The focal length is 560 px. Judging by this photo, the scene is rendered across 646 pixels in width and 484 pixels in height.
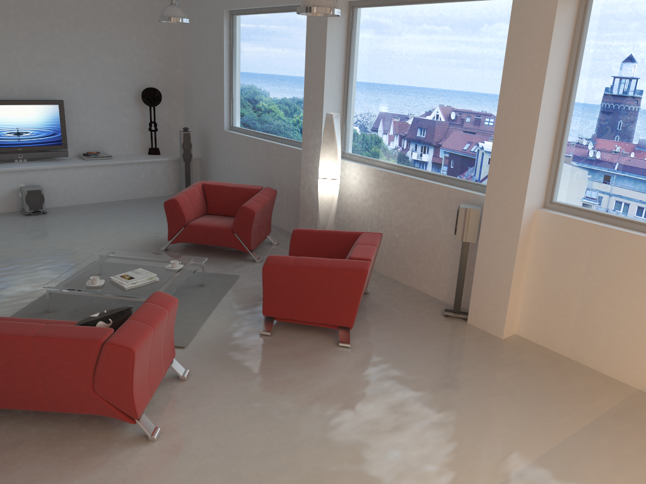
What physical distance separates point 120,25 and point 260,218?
4.61m

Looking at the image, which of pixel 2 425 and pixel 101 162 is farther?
pixel 101 162

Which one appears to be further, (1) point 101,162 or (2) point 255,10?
(1) point 101,162

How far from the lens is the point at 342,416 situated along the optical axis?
385 cm

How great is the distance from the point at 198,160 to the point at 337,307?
5.88 meters

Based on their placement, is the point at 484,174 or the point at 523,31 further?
the point at 484,174

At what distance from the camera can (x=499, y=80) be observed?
5.08m

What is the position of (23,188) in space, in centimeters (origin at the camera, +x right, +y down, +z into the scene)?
(-432, -77, 805)

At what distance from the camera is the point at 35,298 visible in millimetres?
5424

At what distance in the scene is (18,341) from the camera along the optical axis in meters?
3.22

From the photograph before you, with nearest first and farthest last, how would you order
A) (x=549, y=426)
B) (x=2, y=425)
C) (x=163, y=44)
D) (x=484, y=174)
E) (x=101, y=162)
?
(x=2, y=425)
(x=549, y=426)
(x=484, y=174)
(x=101, y=162)
(x=163, y=44)

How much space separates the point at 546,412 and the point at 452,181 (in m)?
2.47

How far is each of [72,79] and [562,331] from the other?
312 inches

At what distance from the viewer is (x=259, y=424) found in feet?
12.2

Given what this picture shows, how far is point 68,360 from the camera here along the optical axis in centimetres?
327

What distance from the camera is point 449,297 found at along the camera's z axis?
5.77 meters

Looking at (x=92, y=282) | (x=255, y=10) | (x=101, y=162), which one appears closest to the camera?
(x=92, y=282)

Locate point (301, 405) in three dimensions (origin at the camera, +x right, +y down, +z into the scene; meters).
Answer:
(-0.15, 1.16, 3.95)

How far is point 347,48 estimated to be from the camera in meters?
6.56

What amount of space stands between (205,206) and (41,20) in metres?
4.03

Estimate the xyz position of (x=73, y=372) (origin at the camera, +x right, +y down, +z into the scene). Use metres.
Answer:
(-1.48, 0.77, 3.31)

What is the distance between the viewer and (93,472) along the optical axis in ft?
10.6

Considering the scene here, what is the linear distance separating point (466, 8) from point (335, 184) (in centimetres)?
227
